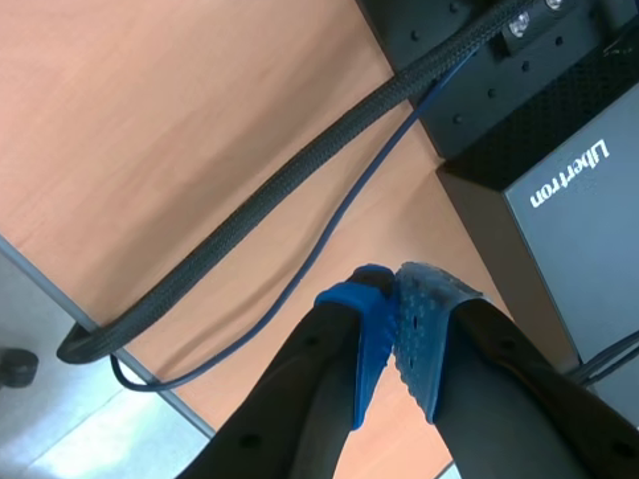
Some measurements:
depth from camera for the black box at (607,193)
Answer in inches. A rough figure will do.
12
Estimate depth: the spot at (637,406). Answer in inches. A rough figure will do.
15
Give me the range from the camera to the spot at (77,475). Answer in inches. A rough figure will do.
44
Length of the straight line joining the spot at (152,375) and the spot at (371,322) in inches? A rough figure will do.
10
I need to know: is the spot at (152,375) over 5 in from the camera? True or false?
true
What's the distance from my viewpoint to the spot at (371,322) in inches? A rough figure will do.
4
